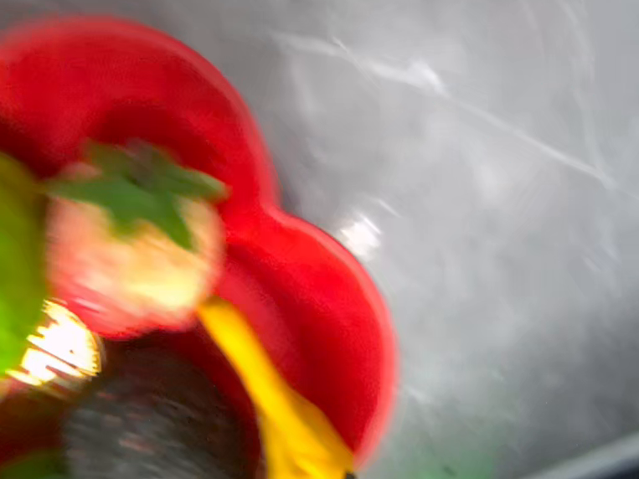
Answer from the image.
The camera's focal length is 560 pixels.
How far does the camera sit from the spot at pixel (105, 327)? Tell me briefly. That's 0.151 m.
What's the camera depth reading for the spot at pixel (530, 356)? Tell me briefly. 0.254 m or so.
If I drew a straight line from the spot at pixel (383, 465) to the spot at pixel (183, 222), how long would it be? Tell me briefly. It comes to 0.152 m.
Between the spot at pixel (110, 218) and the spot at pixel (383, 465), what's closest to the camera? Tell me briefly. The spot at pixel (110, 218) is closest.
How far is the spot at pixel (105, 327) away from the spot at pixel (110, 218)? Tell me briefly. Looks like 0.031 m.
